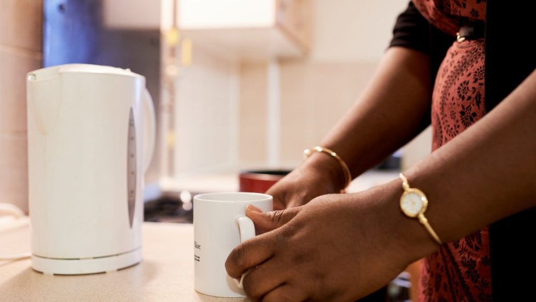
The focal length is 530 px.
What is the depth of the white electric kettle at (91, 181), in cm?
62.6
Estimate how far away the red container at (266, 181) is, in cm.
105.4
